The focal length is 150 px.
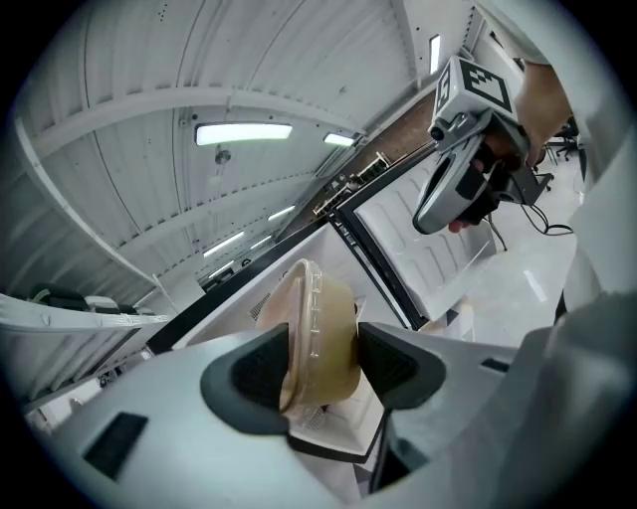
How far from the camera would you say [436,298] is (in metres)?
0.374

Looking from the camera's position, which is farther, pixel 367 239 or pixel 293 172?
pixel 293 172

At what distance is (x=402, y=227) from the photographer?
1.185ft

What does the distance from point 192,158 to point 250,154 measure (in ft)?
3.101

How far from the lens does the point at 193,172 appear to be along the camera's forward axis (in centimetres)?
153.5

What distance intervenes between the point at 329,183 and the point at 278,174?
189.2 cm

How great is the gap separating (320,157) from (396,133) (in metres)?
2.240

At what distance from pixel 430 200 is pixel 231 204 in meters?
3.350

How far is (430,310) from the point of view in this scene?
1.143ft

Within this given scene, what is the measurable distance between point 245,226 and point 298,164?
253.8 centimetres

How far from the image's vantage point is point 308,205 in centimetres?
503.2

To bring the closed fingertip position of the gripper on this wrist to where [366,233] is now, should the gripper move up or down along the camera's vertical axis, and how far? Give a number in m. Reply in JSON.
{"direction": "up", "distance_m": 0.099}

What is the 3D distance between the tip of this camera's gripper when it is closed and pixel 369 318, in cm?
40.8

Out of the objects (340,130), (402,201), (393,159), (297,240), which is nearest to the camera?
(297,240)

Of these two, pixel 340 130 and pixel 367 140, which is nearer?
pixel 340 130

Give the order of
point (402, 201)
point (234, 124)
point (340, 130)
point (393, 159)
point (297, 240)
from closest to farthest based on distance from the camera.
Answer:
point (297, 240) → point (402, 201) → point (234, 124) → point (340, 130) → point (393, 159)

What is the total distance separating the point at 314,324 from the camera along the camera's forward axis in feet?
0.260

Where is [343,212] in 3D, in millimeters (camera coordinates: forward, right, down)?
(348, 56, -94)

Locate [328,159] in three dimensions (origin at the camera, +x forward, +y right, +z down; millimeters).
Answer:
(3922, 246, -2660)

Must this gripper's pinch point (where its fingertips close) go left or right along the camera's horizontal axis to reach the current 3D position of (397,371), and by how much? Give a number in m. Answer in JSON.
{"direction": "right", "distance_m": 0.028}

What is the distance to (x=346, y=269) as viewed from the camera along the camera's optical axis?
41.7 cm

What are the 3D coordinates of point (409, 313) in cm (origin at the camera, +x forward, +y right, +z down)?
(39.7, 27.0, 18.8)

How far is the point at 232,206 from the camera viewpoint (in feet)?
10.015

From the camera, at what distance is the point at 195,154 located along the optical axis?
52.00 inches

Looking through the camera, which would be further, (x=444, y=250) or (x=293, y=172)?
(x=293, y=172)

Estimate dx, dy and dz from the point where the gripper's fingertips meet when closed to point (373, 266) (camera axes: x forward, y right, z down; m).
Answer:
(0.263, 0.129, -0.014)

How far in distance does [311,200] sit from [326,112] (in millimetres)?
2952
